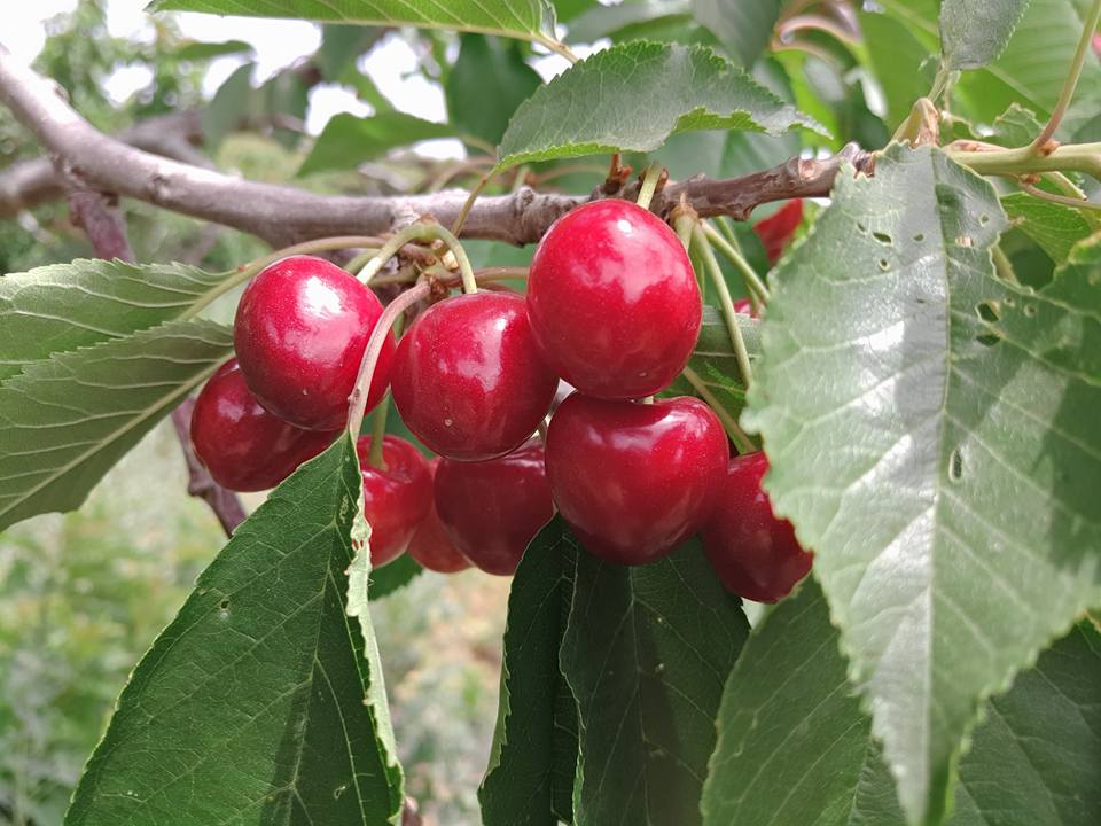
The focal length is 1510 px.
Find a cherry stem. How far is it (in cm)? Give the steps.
Location: (725, 304)
Opposite edges: (699, 226), (748, 386)
Span in the image = √((748 − 699)² + (386 − 226)²) = 167 px
Physical span ≈ 2.3 cm
Depth = focal length × physical span ÷ span in the image = 1510 × 2.3 ÷ 167 = 20.8 cm
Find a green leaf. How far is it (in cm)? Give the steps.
Location: (640, 103)
Opposite edges: (512, 119), (812, 119)
Span in the image = 812 − 512 = 300 px
Physical span ≈ 4.2 cm
Depth = focal length × physical span ÷ span in the image = 1510 × 4.2 ÷ 300 = 21.1 cm
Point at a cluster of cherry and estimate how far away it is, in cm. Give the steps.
Location: (499, 402)
Opposite edges: (224, 365), (765, 461)
Span in the image = √((765 − 224)² + (461 − 365)²) = 549 px
Physical span ≈ 7.3 cm
Depth = focal length × physical span ÷ span in the image = 1510 × 7.3 ÷ 549 = 20.1 cm
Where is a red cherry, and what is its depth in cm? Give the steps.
Location: (613, 301)
Opposite edges: (592, 202), (635, 397)
Span in the image = √((635 − 592)² + (397 − 202)²) = 200 px
Physical span ≈ 2.5 cm
Depth = focal length × physical span ÷ span in the image = 1510 × 2.5 ÷ 200 = 18.9 cm
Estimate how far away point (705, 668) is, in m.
0.213
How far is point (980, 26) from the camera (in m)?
0.217
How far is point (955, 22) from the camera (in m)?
0.216
